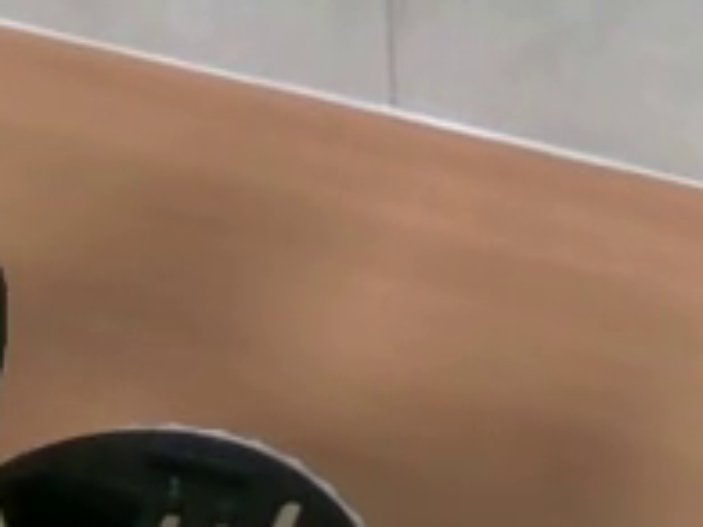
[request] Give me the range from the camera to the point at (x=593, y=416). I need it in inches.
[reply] 22
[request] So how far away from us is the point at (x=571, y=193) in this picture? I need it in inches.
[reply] 27
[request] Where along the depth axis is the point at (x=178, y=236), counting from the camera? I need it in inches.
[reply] 27
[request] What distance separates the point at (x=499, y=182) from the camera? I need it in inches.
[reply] 27
